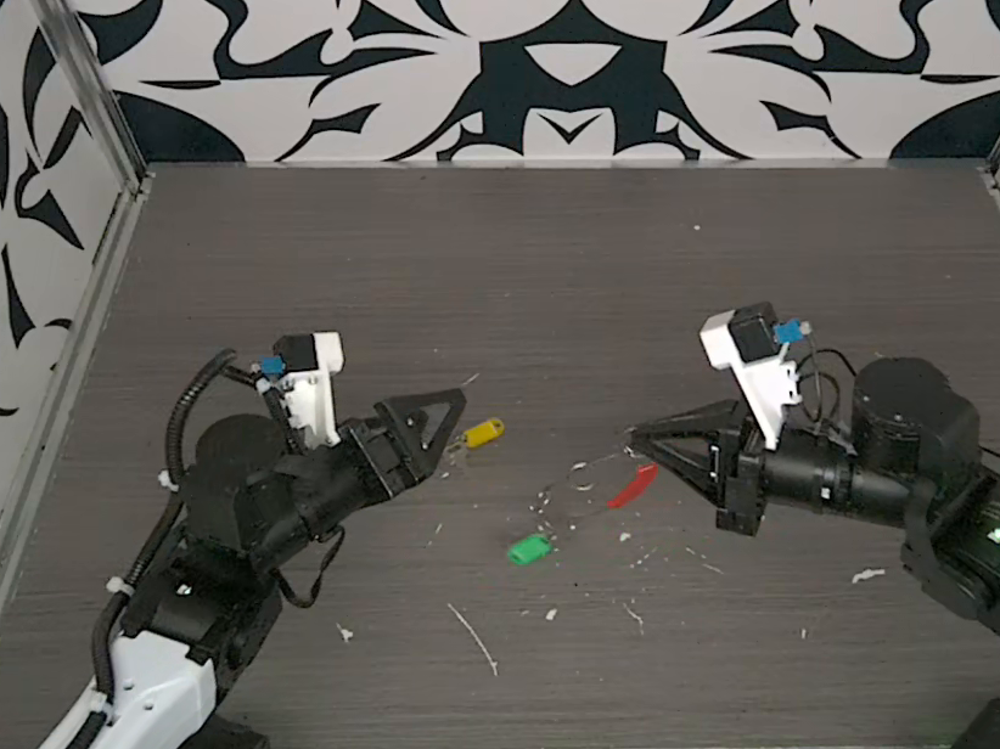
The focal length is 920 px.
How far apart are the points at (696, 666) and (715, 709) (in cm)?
3.8
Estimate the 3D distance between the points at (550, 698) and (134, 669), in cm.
39.7
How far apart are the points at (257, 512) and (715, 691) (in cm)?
45.5
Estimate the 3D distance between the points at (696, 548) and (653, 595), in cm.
6.5
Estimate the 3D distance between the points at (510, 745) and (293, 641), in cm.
29.3
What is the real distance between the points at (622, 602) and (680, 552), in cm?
7.8
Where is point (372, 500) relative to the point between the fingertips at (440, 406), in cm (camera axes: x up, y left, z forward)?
-6.1, 4.5, -7.1
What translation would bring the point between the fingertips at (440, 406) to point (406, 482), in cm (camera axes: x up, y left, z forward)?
-4.0, 1.5, -9.8
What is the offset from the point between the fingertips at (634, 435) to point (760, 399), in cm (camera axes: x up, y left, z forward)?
3.7, -7.8, -6.4
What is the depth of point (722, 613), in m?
0.862
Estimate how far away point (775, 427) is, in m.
0.632
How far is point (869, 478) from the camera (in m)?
0.592
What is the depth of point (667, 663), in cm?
83.6
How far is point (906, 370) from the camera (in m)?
0.562
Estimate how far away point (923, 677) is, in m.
0.823
